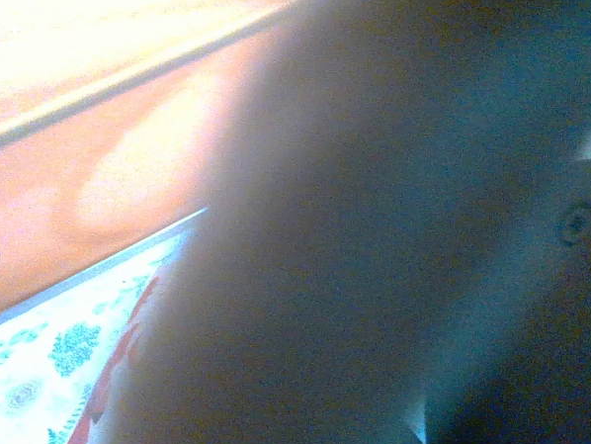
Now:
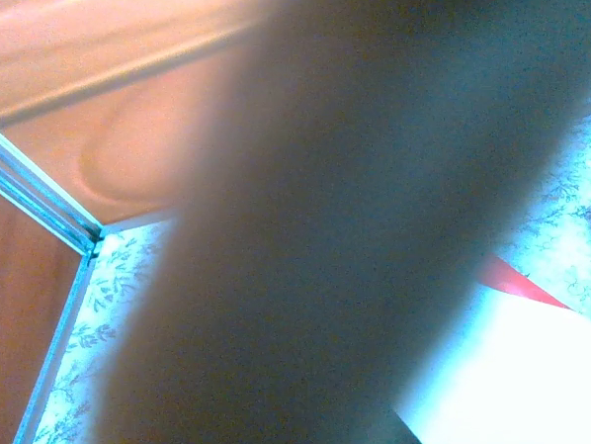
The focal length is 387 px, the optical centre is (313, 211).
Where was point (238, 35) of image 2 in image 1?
[27, 124]
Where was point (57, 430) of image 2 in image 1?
out of view
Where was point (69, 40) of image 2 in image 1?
out of view
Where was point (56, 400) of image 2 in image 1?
out of view
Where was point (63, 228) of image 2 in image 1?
out of view
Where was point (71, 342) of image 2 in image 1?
out of view
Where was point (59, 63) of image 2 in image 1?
out of view
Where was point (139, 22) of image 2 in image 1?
out of view
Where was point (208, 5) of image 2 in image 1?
out of view
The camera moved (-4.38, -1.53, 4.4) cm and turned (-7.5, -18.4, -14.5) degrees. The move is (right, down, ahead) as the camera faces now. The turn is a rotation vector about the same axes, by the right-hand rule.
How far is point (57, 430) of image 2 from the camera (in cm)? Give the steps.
Match in image 1: out of view, so can't triangulate
Depth ≈ 37.0 cm
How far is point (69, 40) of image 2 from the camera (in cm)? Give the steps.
Match in image 1: out of view, so can't triangulate
Depth ≈ 38.1 cm
